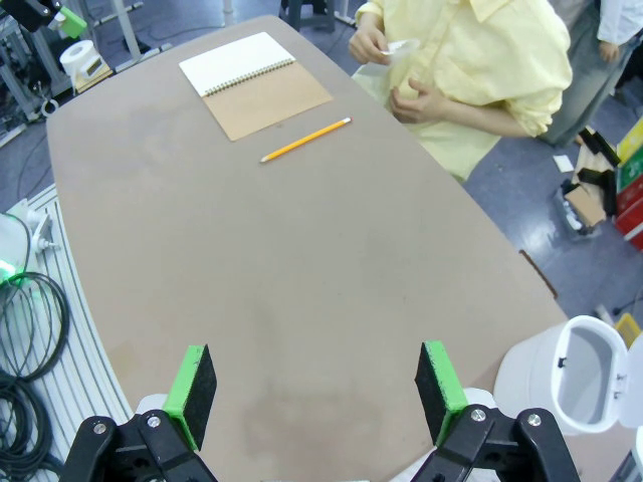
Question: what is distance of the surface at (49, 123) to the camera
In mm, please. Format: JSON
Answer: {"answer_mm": 598}

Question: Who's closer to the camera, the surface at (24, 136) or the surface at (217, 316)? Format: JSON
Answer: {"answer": "surface at (217, 316)"}

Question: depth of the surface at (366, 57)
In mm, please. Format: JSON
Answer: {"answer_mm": 676}

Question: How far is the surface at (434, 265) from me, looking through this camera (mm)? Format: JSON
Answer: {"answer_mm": 509}

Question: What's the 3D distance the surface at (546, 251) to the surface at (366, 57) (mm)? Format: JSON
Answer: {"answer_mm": 1444}

